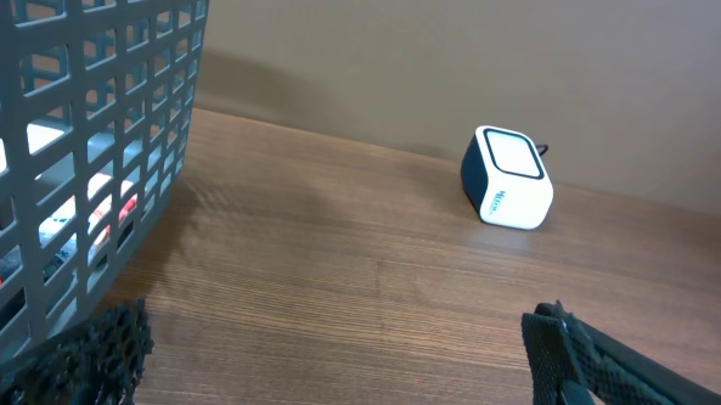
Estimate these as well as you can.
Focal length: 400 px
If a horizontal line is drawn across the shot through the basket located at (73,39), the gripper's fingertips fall below it.
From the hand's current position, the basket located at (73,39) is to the left.
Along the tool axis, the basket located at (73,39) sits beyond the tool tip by 9 cm.
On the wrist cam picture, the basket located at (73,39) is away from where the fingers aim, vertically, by 6 cm up.
